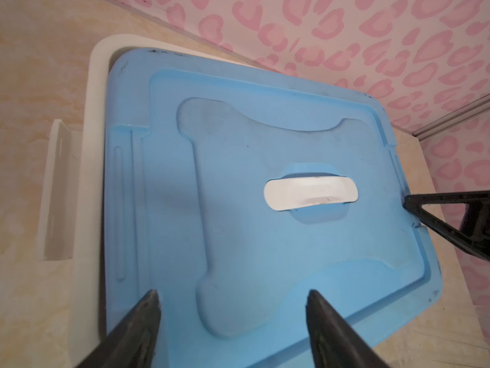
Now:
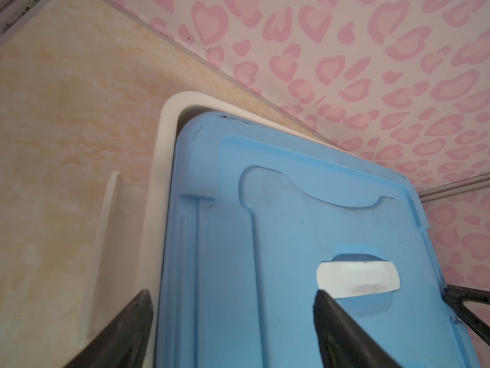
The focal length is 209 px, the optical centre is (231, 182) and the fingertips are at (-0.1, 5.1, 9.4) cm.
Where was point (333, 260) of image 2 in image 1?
[283, 178]
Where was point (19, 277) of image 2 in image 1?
[5, 244]
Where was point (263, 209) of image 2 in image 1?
[202, 135]
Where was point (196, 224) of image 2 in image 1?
[131, 152]
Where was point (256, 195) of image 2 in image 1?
[194, 123]
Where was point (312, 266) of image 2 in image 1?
[259, 183]
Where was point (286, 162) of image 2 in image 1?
[230, 92]
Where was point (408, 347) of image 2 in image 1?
[361, 248]
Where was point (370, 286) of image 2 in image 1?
[322, 198]
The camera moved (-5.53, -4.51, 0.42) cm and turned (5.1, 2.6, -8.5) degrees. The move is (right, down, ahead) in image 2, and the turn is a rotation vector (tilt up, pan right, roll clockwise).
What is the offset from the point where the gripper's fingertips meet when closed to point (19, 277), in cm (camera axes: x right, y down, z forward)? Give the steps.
Match in image 1: (5, 244)
Lens distortion: small
Without the rotation = (5, 244) rotated by (-5.1, -2.6, 8.5) degrees = (-32, 231)
Parallax in x = -32 - 19 = -51 px
Pixels from centre = -32 - 231 = -263 px
Depth = (focal length × move right - pixels from centre × move ahead) / parallax = (209 × (-5.53) - (-263) × 0.42) / (-51) = (-1155.77 - (-110.46)) / (-51) = -1045.31 / (-51) = 20.5 cm
Right of the camera ≈ -20.9 cm
Down from the camera ≈ 8.8 cm
Offset = (right, down, depth) - fingertips = (-20.9, 8.8, 20.5) - (-0.1, 5.1, 9.4) = (-20.8, 3.7, 11.1) cm
Would closing now pinch that exact spot? no
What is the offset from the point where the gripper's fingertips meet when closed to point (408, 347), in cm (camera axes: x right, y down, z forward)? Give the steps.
Match in image 1: (361, 248)
Lens distortion: small
Without the rotation = (361, 248) rotated by (-5.1, -2.6, 8.5) degrees = (340, 285)
Parallax in x = 340 - 408 = -68 px
Pixels from centre = 340 - 231 = 109 px
Depth = (focal length × move right - pixels from centre × move ahead) / parallax = (209 × (-5.53) - 109 × 0.42) / (-68) = (-1155.77 - 45.78) / (-68) = -1201.55 / (-68) = 17.7 cm
Right of the camera ≈ 15.1 cm
Down from the camera ≈ 13.1 cm
Offset = (right, down, depth) - fingertips = (15.1, 13.1, 17.7) - (-0.1, 5.1, 9.4) = (15.2, 8.0, 8.3) cm
Would closing now pinch that exact spot? no
